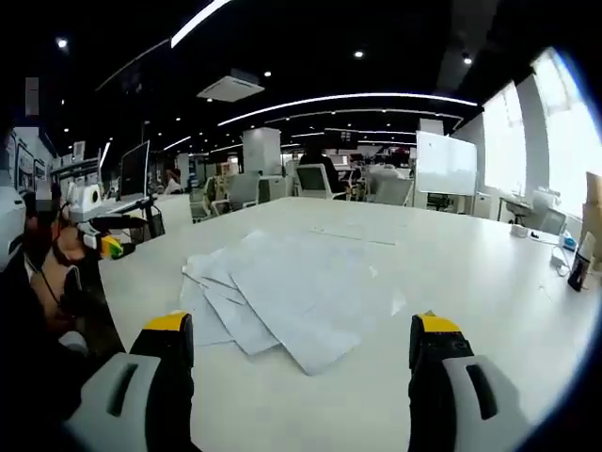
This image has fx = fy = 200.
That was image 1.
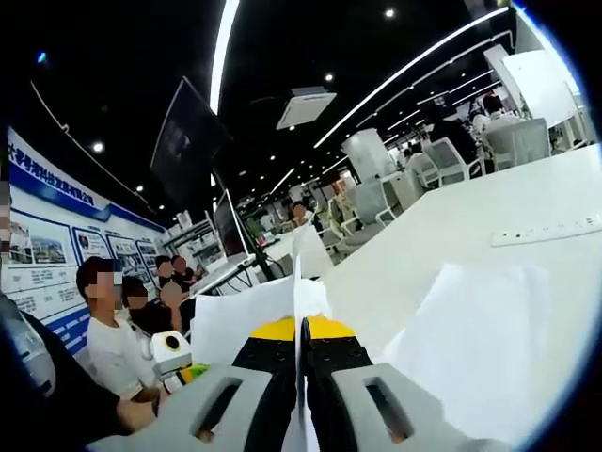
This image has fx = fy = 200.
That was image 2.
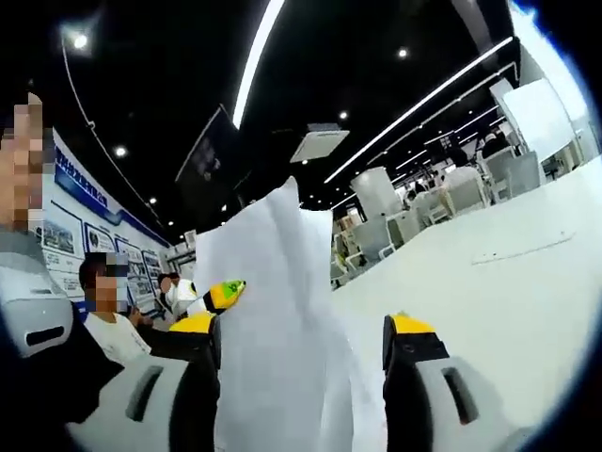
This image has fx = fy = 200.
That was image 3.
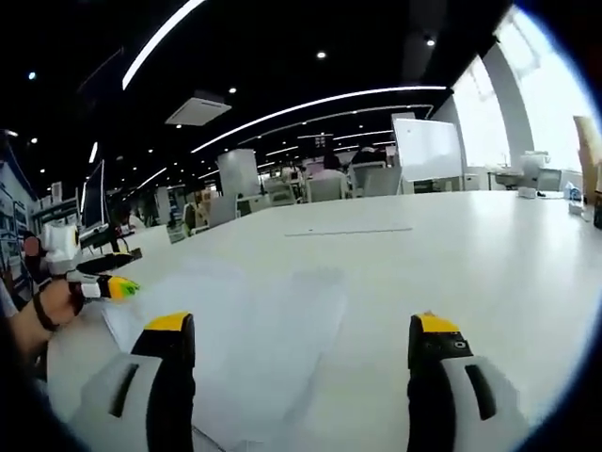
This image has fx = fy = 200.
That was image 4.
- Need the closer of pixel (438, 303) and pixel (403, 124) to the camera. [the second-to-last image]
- The nearer one is pixel (438, 303).
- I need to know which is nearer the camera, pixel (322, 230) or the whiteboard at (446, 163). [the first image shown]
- Pixel (322, 230) sits closer.
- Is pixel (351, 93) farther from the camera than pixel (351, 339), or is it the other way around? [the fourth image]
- Pixel (351, 93), by depth.
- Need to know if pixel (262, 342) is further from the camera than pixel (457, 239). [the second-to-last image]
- no
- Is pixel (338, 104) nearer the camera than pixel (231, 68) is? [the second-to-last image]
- no
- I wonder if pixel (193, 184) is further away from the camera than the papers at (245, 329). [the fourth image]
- yes
